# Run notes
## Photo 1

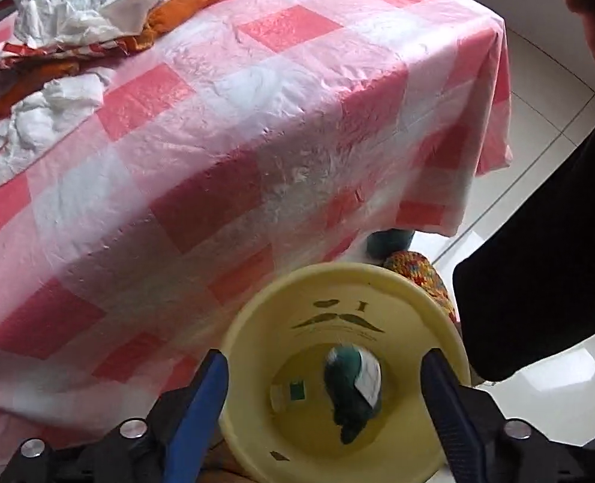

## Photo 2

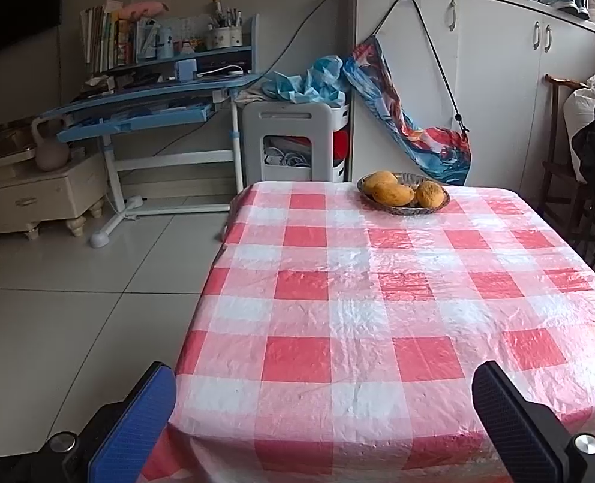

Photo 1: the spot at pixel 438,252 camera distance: 62.1 centimetres
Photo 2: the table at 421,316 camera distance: 34.2 centimetres
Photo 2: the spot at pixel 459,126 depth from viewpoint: 129.6 centimetres
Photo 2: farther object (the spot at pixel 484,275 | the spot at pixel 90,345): the spot at pixel 90,345
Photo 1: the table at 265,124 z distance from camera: 18.0 centimetres
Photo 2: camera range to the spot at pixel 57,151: 128.2 centimetres
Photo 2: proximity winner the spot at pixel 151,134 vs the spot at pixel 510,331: the spot at pixel 510,331
